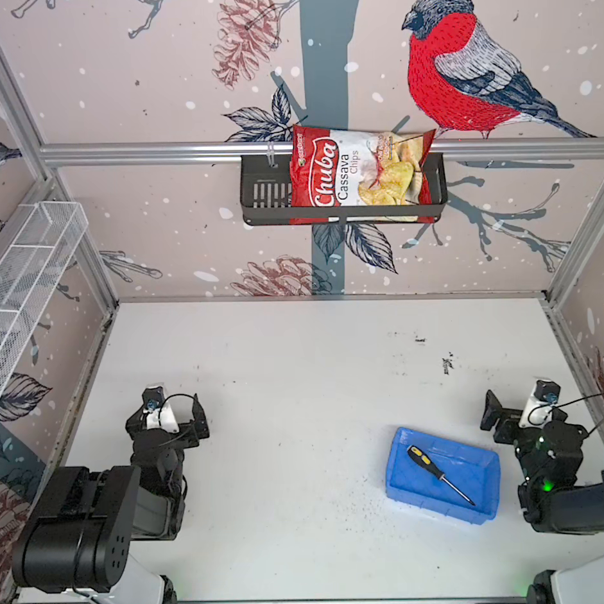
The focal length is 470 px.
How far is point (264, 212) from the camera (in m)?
0.943
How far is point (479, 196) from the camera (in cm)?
105.0
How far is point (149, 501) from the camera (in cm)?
62.9
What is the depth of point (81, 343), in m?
1.178
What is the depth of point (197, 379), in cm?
107.3
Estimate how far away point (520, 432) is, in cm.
81.7
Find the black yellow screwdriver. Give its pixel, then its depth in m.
(422, 457), 0.919 m
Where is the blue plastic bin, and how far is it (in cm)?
(476, 472), 92.0 cm
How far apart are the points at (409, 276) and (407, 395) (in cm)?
33.9
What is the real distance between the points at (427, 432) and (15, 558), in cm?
73.4
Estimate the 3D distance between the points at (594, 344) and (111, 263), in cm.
120.3
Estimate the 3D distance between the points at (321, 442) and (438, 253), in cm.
57.1
